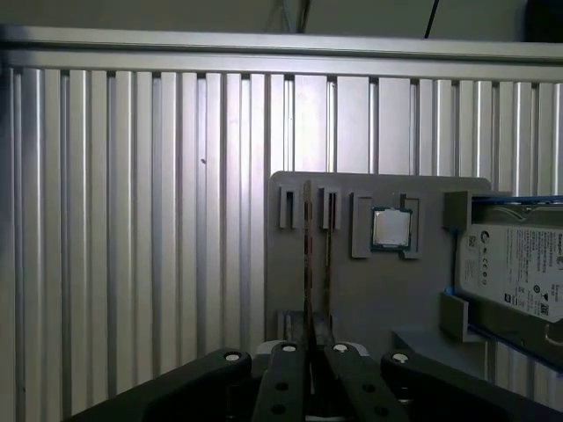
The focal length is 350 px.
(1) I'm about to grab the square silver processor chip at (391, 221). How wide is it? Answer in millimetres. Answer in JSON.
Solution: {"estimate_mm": 33}
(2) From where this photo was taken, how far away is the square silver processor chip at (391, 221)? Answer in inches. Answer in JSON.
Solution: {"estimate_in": 11.9}
